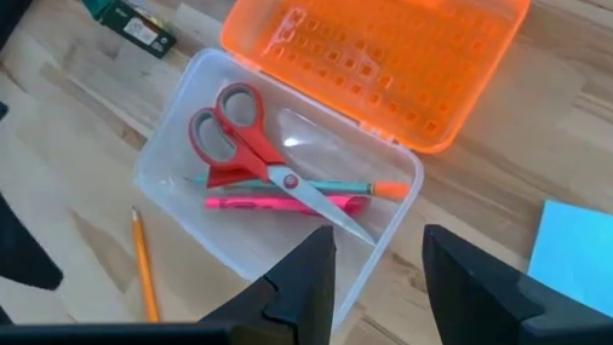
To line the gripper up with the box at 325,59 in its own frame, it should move 30 millimeters to the left and 30 millimeters up.
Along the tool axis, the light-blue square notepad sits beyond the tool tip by 110 millimeters.
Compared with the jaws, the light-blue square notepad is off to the right.
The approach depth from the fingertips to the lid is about 246 millimeters.
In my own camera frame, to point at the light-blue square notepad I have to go down.
